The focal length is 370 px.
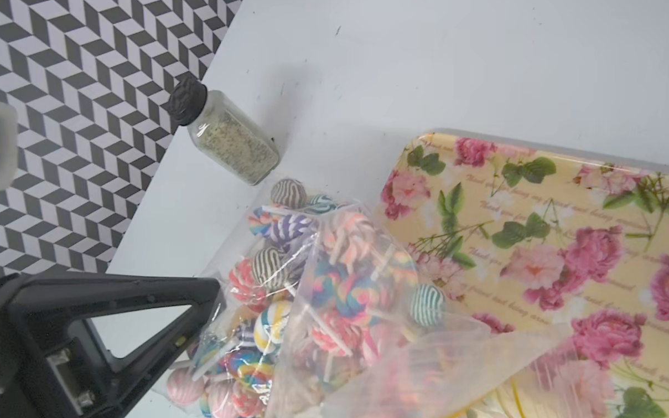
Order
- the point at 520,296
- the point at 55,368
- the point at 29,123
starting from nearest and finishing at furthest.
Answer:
1. the point at 55,368
2. the point at 520,296
3. the point at 29,123

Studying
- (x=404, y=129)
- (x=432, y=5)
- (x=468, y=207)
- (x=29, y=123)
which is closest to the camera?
(x=468, y=207)

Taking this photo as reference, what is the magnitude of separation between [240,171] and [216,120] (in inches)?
2.50

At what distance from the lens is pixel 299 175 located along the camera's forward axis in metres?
0.41

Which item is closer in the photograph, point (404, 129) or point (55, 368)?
point (55, 368)

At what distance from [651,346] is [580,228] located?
76 millimetres

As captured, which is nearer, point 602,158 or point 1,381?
point 1,381

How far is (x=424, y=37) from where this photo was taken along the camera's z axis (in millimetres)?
408

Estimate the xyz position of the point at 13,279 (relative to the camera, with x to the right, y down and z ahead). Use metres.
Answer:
(-0.135, 0.028, 0.144)

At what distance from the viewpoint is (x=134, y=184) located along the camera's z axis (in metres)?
0.60

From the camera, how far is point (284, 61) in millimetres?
508

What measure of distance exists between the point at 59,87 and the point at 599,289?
63.4 cm

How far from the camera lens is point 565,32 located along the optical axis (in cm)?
33.4

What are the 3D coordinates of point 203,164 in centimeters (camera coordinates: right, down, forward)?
(-17.8, -5.4, 50.1)

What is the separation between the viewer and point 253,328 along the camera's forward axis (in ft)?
0.53

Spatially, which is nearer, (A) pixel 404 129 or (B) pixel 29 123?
(A) pixel 404 129

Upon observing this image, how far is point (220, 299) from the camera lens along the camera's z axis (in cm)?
17.7

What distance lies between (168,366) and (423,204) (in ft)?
0.75

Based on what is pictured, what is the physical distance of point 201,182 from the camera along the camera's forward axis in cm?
48.8

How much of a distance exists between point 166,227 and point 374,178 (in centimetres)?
29.7

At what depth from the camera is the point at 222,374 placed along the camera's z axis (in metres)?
0.16

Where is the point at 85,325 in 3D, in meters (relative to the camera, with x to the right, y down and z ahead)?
(-0.109, 0.048, 0.152)

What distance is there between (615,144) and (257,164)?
1.031 ft
